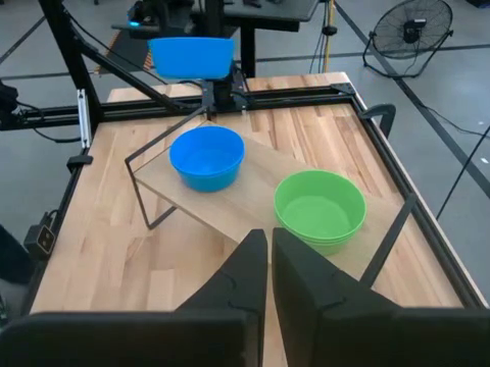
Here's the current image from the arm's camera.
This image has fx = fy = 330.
Q1. Estimate the blue bowl located at (x=207, y=149)'s real width, not how big it looks in the image. Reply in plain English.
A1. Measured across, the blue bowl located at (x=207, y=149) comes to 11.7 centimetres.

Q2. For the log: distance between the green bowl located at (x=319, y=198) and the blue bowl located at (x=207, y=149)? Reply in plain English.
A2. The segment joining the green bowl located at (x=319, y=198) and the blue bowl located at (x=207, y=149) has a length of 21.5 centimetres.

Q3. Camera-to-fan located at (x=411, y=32) range? Reply in plain English.
A3. Measured from the camera, the fan located at (x=411, y=32) is 255.3 centimetres away.

Q4. Distance from camera: which is greater, the blue bowl located at (x=207, y=149) or the green bowl located at (x=319, y=198)? Reply in plain English.
A4. Checking the blue bowl located at (x=207, y=149) against the green bowl located at (x=319, y=198), the farther from the camera turns out to be the blue bowl.

